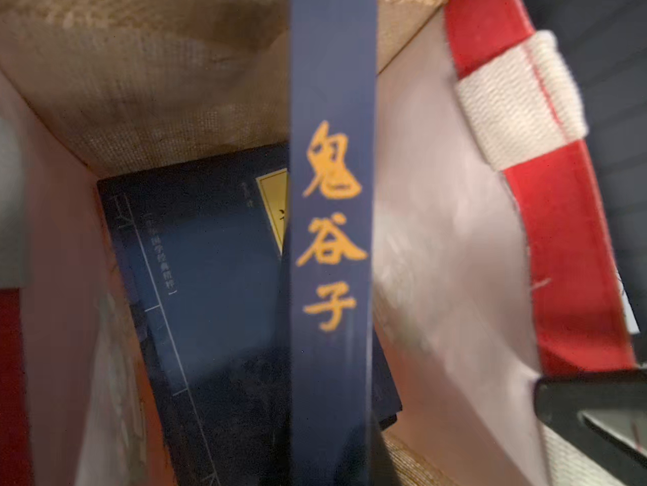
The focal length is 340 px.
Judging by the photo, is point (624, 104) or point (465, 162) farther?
point (624, 104)

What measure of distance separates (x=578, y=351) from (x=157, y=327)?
0.19 m

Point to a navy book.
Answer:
(332, 240)

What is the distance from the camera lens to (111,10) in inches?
3.15

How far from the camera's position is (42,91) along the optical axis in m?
0.10

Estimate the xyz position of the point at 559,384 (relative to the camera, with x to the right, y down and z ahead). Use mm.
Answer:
(80, 45, 116)

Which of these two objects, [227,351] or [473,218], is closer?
[473,218]

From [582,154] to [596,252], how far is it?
3.2cm

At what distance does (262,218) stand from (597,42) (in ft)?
1.67

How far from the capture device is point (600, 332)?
0.12m

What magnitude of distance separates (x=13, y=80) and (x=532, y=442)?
0.700 ft

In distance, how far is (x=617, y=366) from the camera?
4.52 inches

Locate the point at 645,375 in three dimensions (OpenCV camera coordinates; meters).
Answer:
(0.092, 0.035, 0.098)

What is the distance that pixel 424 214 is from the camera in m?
0.17

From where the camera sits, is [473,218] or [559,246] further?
[473,218]

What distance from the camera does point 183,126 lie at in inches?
5.93

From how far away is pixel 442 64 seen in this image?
135 mm

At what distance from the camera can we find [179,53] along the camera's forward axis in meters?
0.10
